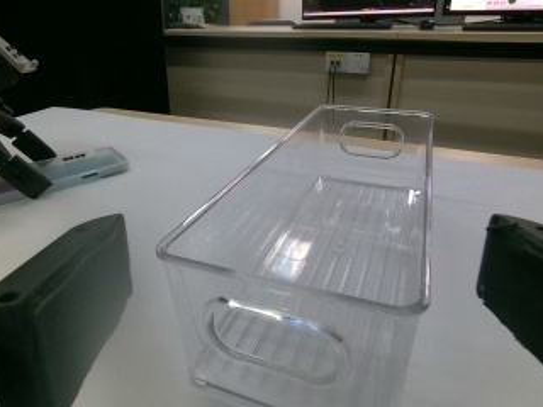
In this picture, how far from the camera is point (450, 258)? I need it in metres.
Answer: Looks like 0.256 m.
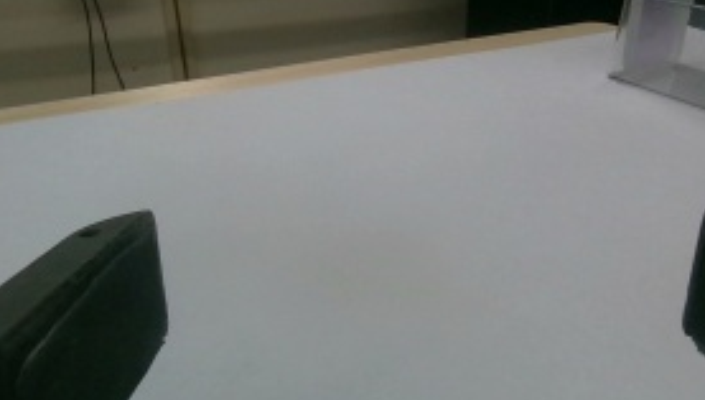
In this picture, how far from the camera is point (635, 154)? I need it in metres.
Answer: Looks like 0.350 m.
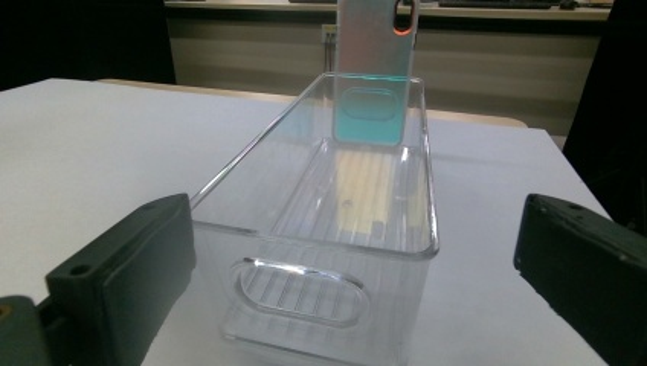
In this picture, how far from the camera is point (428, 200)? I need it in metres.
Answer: Looks like 0.142 m.
